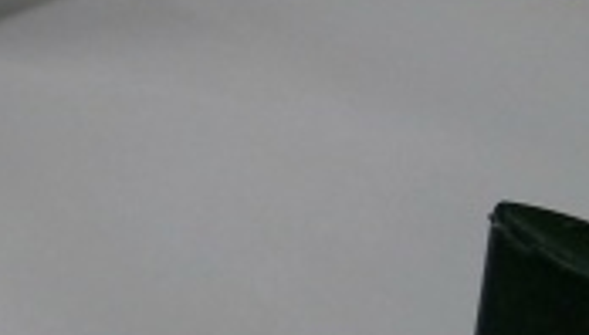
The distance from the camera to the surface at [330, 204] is 23.4 centimetres.
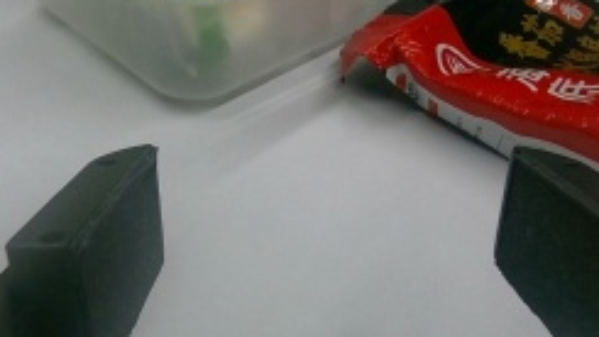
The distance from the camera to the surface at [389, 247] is 18.0 centimetres.
